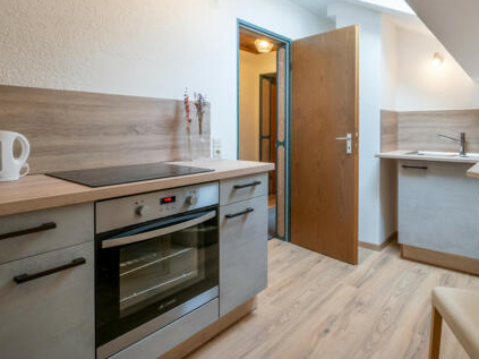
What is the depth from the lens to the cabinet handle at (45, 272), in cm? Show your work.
Edges: (13, 281), (85, 260)
Actual size parallel to the image plane ≈ 24.9 cm
Size in pixels = sqrt((85 - 13)^2 + (281 - 260)^2) = 75 px
Focal length ≈ 310 px
Depth = focal length * actual size / size in pixels = 310 * 24.9 / 75 = 102.9 cm
